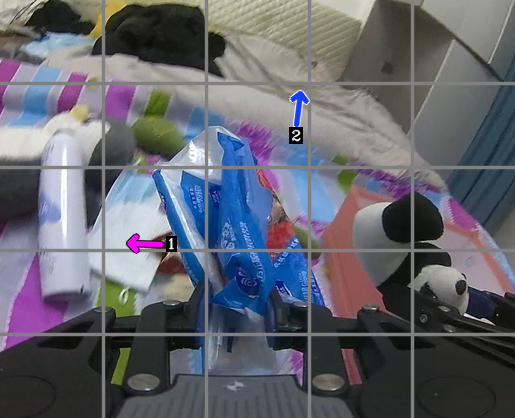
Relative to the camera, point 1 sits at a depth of thirty-seven centimetres.
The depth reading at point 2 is one hundred five centimetres.
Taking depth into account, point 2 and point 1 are eighty-eight centimetres apart.
